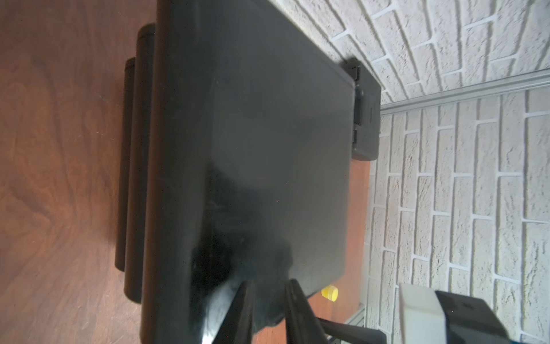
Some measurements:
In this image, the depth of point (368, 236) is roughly 77 cm.
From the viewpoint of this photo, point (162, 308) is 9 cm away.
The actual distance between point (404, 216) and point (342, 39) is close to 59 cm.
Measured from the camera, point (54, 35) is 18 cm away.
